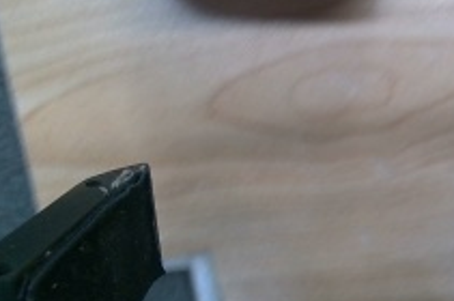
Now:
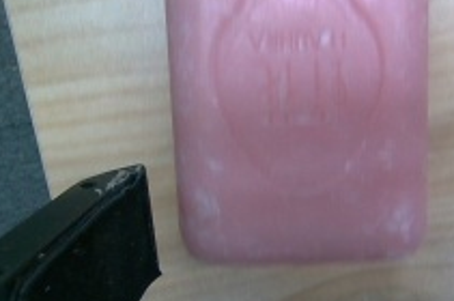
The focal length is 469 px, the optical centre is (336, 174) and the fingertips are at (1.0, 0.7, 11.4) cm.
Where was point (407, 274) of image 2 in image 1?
[380, 49]
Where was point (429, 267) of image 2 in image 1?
[405, 44]
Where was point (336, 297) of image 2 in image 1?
[301, 74]
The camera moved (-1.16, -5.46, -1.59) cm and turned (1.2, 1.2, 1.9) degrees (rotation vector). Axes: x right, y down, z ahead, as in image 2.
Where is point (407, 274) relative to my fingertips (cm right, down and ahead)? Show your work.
Same point in image 1: (380, 49)
Lens distortion: small
Without the rotation = (380, 49) rotated by (-1.2, -1.2, -1.9) degrees = (366, 58)
Parallax in y = 58 − 274 = -216 px
Pixels from centre = 58 − 174 = -116 px
Depth = (focal length × move down − pixels from centre × move ahead) ÷ parallax = (469 × (-5.46) − (-116) × (-1.59)) ÷ (-216) = (-2560.74 − 184.44) ÷ (-216) = -2745.18 ÷ (-216) = 12.7 cm
Right of the camera = (x − centre x) × depth ÷ focal length = (407 − 336) × 12.7 ÷ 469 = 1.9 cm
Down from the camera = (y − centre y) × depth ÷ focal length = (274 − 174) × 12.7 ÷ 469 = 2.7 cm
Offset = (right, down, depth) − fingertips = (1.9, 2.7, 12.7) − (1.0, 0.7, 11.4) = (0.9, 2.0, 1.3) cm
If I closed now, would that point be between the fingertips? no
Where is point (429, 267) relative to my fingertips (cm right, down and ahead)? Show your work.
Same point in image 1: (405, 44)
Lens distortion: small
Without the rotation = (405, 44) rotated by (-1.2, -1.2, -1.9) degrees = (390, 53)
Parallax in y = 53 − 267 = -214 px
Pixels from centre = 53 − 174 = -121 px
Depth = (focal length × move down − pixels from centre × move ahead) ÷ parallax = (469 × (-5.46) − (-121) × (-1.59)) ÷ (-214) = (-2560.74 − 192.39) ÷ (-214) = -2753.13 ÷ (-214) = 12.9 cm
Right of the camera = (x − centre x) × depth ÷ focal length = (429 − 336) × 12.9 ÷ 469 = 2.6 cm
Down from the camera = (y − centre y) × depth ÷ focal length = (267 − 174) × 12.9 ÷ 469 = 2.6 cm
Offset = (right, down, depth) − fingertips = (2.6, 2.6, 12.9) − (1.0, 0.7, 11.4) = (1.6, 1.9, 1.5) cm
If I closed now, would that point be between the fingertips? no
